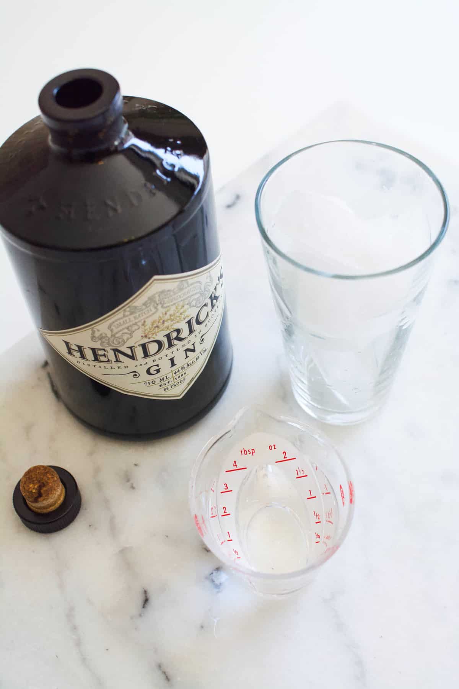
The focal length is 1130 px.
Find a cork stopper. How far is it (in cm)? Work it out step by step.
Position in the image: (42, 489)
Edge pixels: (31, 466), (52, 511)
Size in the image = sqrt((52 - 31)^2 + (511 - 466)^2) = 50 px
Physical size: about 2.3 cm
Distance = focal length * physical size / size in the image = 1130 * 2.3 / 50 = 52.0 cm
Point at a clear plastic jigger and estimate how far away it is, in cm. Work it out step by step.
Position in the image: (271, 499)
Edge pixels: (245, 408), (297, 589)
Size in the image = sqrt((297 - 245)^2 + (589 - 408)^2) = 188 px
Physical size: about 8.8 cm
Distance = focal length * physical size / size in the image = 1130 * 8.8 / 188 = 52.9 cm
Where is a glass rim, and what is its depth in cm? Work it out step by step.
Position in the image: (350, 275)
Edge pixels: (255, 211), (448, 216)
Size in the image = sqrt((448 - 255)^2 + (216 - 211)^2) = 193 px
Physical size: about 8.3 cm
Distance = focal length * physical size / size in the image = 1130 * 8.3 / 193 = 48.6 cm
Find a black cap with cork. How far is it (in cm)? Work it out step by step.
Position in the image: (47, 499)
Edge pixels: (44, 533), (49, 466)
Size in the image = sqrt((49 - 44)^2 + (533 - 466)^2) = 67 px
Physical size: about 3.1 cm
Distance = focal length * physical size / size in the image = 1130 * 3.1 / 67 = 52.3 cm
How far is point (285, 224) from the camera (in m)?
0.538
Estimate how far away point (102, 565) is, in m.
0.529
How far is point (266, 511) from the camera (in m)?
0.536
